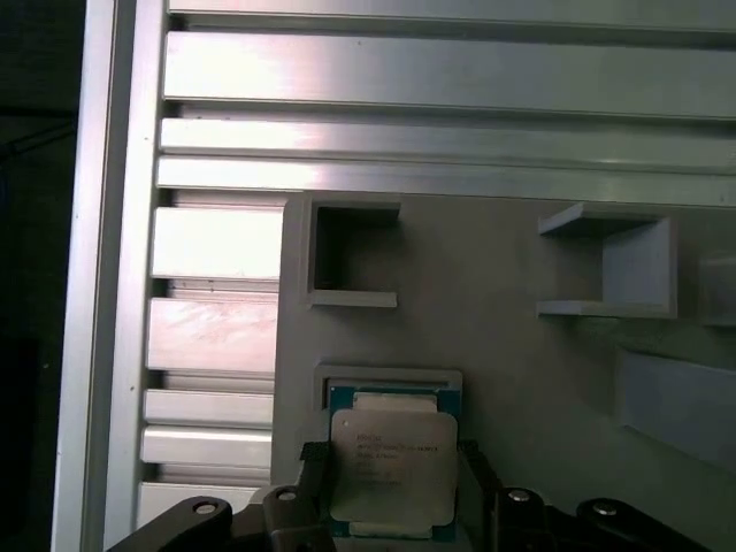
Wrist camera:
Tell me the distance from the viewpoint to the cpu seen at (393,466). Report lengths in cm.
15.1 cm, roughly.
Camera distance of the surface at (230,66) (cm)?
Close to 20.3 cm.
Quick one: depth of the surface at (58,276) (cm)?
105.5 cm or so.
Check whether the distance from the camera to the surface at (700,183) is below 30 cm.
yes
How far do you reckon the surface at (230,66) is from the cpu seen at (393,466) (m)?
~0.180 m
